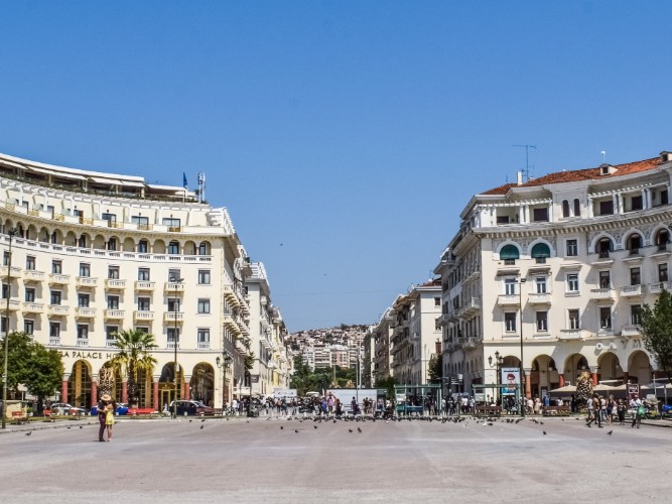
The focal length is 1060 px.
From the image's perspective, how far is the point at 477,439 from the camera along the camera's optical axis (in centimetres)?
3385

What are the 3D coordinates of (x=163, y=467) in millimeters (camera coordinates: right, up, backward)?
(-3570, -4460, -22039)

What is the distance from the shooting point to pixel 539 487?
54.0 feet

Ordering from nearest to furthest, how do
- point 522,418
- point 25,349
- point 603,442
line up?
1. point 603,442
2. point 522,418
3. point 25,349

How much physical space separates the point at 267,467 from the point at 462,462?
14.1 feet

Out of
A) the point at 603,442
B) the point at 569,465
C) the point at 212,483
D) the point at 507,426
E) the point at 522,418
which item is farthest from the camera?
the point at 522,418

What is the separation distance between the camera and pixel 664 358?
194 ft

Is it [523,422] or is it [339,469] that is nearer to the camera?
[339,469]

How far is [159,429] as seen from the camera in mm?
49490

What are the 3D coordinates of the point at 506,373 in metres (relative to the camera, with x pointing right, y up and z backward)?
(11.14, -7.94, -69.37)

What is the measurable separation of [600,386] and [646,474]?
5119 cm

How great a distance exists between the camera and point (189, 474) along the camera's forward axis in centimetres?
1999

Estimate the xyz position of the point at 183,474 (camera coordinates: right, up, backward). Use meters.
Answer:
(-2.86, -4.18, -20.00)

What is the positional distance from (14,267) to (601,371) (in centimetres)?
4457

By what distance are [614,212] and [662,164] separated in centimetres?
508

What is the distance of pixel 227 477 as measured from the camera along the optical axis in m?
19.1

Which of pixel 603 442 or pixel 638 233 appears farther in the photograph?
pixel 638 233

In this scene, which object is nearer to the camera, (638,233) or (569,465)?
(569,465)

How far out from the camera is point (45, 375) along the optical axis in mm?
73127

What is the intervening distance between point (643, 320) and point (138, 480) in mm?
47946

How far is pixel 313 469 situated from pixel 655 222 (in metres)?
60.4

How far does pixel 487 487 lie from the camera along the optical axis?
54.5 feet

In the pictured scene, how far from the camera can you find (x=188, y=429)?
49356 mm
